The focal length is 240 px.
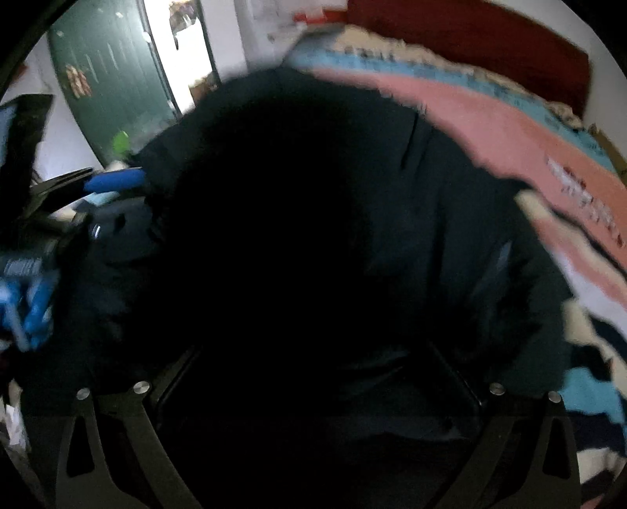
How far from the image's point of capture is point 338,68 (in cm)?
69.7

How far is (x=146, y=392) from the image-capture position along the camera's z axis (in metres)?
0.06

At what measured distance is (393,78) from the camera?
592mm

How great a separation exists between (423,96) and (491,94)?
17.21 inches

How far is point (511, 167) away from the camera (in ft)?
1.04

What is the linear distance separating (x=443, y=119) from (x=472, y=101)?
0.28 metres

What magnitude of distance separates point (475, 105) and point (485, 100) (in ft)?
0.42

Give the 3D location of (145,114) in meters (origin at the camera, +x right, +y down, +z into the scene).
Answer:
(-1.345, -1.180, 1.208)

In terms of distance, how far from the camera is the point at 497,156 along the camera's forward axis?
337 millimetres

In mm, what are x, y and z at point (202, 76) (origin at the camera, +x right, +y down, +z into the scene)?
(-1305, -2121, 1808)

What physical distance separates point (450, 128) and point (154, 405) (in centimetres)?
57.9

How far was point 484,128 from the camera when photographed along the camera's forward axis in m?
0.40

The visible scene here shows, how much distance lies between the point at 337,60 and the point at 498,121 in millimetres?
741

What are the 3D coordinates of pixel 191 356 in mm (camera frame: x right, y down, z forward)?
(-54, 38, 86)

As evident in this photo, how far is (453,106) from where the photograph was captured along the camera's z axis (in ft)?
1.52

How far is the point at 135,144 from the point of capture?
1.25m

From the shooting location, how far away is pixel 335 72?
2.152 ft
